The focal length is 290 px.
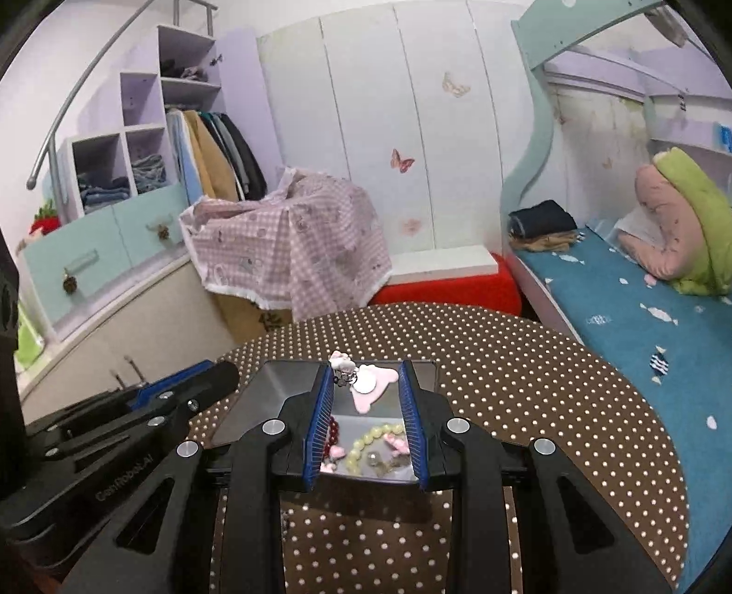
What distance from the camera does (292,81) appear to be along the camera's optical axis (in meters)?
1.212

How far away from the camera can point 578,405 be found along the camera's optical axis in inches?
7.51

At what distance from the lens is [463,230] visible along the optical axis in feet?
4.886

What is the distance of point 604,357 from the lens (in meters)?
0.550

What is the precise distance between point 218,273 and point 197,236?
0.550 ft

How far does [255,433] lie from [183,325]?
1000mm

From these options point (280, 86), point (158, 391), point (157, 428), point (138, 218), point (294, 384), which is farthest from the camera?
point (280, 86)

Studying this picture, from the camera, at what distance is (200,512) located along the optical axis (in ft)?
0.156

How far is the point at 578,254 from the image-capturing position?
3.447ft

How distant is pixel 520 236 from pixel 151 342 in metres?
1.544

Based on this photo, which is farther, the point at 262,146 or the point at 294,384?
the point at 262,146

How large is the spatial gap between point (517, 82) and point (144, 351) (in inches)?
78.44

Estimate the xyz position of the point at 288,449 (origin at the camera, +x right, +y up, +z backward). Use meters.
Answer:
(-0.022, -0.043, -0.071)

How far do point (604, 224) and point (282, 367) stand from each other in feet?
5.731

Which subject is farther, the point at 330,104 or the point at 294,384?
the point at 330,104

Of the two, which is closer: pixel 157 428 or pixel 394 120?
pixel 157 428

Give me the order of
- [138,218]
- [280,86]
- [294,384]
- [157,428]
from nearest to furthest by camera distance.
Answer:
[157,428], [294,384], [138,218], [280,86]

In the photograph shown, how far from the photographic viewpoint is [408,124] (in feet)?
4.180

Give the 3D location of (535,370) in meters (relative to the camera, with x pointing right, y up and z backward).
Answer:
(0.168, -0.071, -0.242)

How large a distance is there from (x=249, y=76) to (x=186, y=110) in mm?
398

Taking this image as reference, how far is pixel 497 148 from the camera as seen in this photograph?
1.242 metres

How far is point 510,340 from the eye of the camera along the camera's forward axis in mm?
291

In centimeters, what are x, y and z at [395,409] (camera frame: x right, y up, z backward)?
(2.4, -9.3, -22.5)
